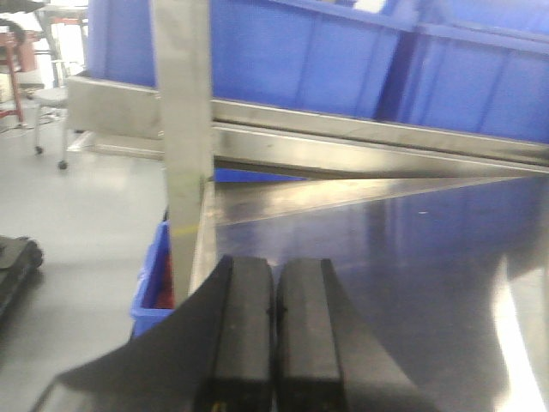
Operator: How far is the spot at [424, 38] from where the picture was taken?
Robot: approx. 63.3 centimeters
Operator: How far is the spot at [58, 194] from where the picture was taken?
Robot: approx. 231.8 centimeters
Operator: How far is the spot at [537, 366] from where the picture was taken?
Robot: approx. 31.0 centimeters
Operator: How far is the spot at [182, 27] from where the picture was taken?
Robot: approx. 50.1 centimeters
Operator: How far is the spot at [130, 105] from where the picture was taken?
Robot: approx. 56.4 centimeters
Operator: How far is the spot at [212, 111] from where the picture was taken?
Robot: approx. 59.4 centimeters
